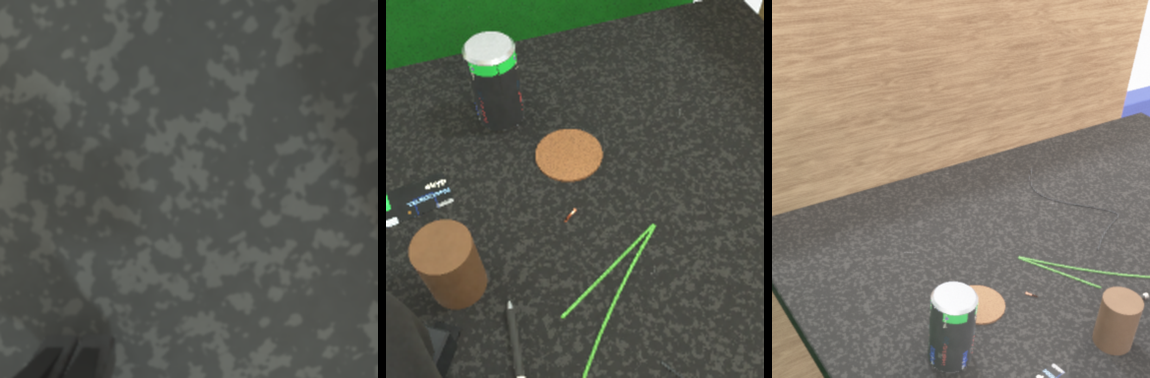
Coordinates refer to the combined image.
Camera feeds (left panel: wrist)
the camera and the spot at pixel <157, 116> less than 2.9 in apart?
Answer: No.
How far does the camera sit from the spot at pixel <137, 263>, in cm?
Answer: Roughly 11.5 cm.
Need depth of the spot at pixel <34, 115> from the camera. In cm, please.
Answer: Roughly 10.9 cm.
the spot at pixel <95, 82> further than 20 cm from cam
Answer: No.
